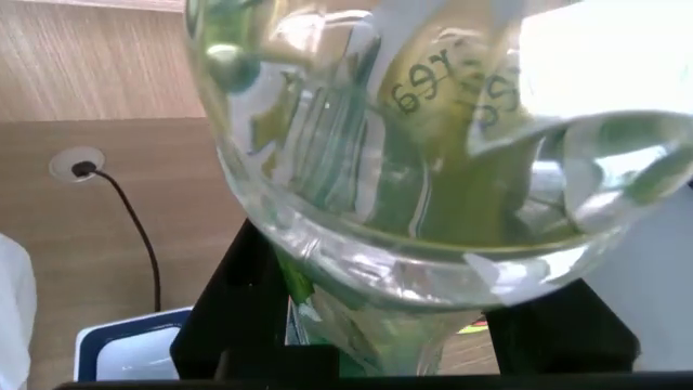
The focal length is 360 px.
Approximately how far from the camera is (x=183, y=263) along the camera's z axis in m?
0.386

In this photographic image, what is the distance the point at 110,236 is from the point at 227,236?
0.407ft

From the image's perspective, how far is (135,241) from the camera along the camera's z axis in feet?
1.280

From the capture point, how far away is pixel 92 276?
14.05 inches

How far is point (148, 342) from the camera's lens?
28.9 centimetres

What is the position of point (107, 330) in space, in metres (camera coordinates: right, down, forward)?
(-0.193, 0.112, 0.282)

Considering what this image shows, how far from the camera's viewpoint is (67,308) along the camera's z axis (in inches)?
13.14

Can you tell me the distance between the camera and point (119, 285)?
0.358 meters

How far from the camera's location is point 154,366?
282mm

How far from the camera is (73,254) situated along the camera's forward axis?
36.5cm

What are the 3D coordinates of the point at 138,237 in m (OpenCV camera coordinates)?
(-0.234, 0.050, 0.393)

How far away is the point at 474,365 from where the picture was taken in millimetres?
398

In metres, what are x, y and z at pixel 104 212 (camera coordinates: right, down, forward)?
(-0.278, 0.022, 0.400)
